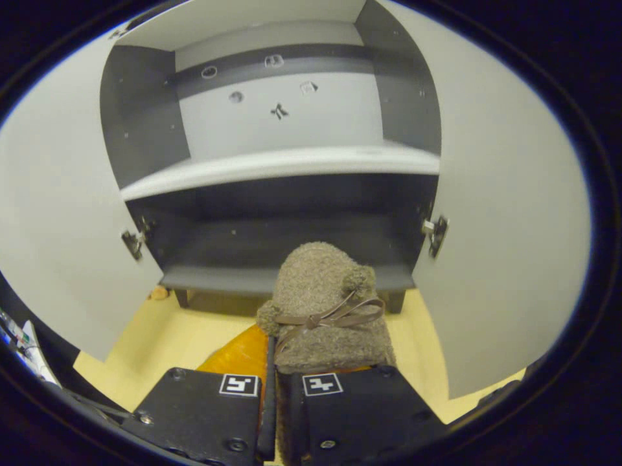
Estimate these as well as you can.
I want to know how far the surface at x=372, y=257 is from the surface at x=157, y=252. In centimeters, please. 39.8 centimetres
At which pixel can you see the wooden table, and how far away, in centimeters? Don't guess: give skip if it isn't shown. skip
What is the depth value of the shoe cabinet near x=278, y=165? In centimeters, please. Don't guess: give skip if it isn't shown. 20.2 centimetres
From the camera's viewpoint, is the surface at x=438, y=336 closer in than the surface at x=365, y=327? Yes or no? No
